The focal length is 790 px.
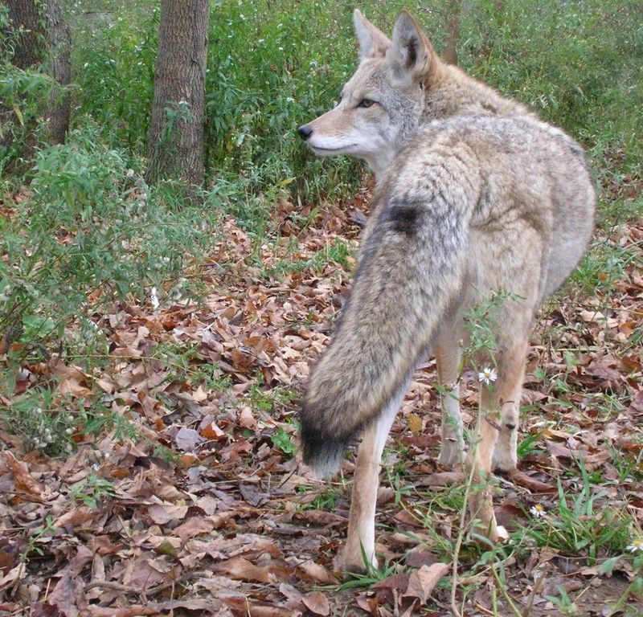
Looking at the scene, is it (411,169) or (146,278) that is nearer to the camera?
(411,169)

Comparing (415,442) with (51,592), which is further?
(415,442)

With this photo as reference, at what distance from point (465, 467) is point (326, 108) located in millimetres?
6150

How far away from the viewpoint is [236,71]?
27.9 ft

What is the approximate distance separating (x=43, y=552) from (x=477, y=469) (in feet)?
6.26

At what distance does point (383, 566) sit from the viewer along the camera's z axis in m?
3.29

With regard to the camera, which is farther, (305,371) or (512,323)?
(305,371)

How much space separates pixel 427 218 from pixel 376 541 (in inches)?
57.7

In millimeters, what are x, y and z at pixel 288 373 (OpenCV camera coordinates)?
(-219, 441, 5305)

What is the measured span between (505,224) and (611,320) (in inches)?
129

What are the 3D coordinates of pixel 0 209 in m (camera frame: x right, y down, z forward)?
(-2.61, -0.81, 6.40)

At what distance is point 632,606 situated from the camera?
2850 millimetres

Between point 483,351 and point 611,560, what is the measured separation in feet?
3.65

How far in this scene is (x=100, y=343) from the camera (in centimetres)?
462

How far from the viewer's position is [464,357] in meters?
3.34

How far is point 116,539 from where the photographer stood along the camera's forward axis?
3.55 meters

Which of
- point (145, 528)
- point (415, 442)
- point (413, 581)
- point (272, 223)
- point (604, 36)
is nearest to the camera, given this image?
point (413, 581)

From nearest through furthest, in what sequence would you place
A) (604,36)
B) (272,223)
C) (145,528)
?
1. (145,528)
2. (272,223)
3. (604,36)

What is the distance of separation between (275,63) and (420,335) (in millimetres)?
6307

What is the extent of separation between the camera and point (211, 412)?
4727 mm

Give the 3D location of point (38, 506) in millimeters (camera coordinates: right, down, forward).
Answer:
(-1316, 920, 3656)

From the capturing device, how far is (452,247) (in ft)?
10.7

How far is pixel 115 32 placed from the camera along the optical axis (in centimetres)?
963
